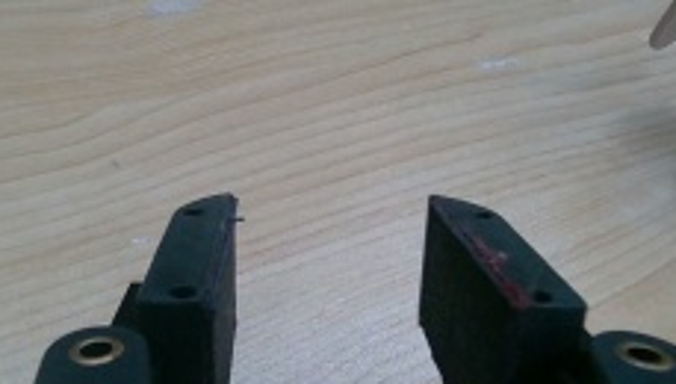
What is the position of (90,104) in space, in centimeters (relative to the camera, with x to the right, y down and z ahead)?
(-7.9, -2.8, 19.6)

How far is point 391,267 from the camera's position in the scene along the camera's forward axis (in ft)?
0.556

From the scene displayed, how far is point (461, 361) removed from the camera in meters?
0.089

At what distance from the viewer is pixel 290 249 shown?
0.167 metres

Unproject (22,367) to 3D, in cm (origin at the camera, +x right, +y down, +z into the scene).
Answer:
(-6.8, 3.8, 13.0)

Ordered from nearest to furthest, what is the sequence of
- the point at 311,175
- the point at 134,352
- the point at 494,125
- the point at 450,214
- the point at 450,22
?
1. the point at 134,352
2. the point at 450,214
3. the point at 311,175
4. the point at 494,125
5. the point at 450,22

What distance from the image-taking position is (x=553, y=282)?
79mm

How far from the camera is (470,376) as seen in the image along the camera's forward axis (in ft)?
0.284

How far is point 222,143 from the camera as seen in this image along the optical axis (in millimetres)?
194

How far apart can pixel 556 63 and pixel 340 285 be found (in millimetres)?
148

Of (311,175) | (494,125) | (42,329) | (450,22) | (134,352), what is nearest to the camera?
(134,352)

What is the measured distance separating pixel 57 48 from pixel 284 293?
4.98 inches

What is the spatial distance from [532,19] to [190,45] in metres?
0.147

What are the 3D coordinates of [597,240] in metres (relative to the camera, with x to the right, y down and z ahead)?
(0.073, 0.014, 0.190)

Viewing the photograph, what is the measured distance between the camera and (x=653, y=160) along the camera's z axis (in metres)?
0.223

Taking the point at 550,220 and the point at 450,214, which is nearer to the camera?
the point at 450,214

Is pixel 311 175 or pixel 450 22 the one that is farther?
pixel 450 22

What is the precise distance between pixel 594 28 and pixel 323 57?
126 millimetres

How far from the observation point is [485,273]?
0.081 metres

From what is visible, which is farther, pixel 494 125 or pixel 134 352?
pixel 494 125

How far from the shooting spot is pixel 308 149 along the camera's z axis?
0.198m

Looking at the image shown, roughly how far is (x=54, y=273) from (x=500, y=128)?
14.9 centimetres

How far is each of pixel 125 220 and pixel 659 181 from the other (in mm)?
166
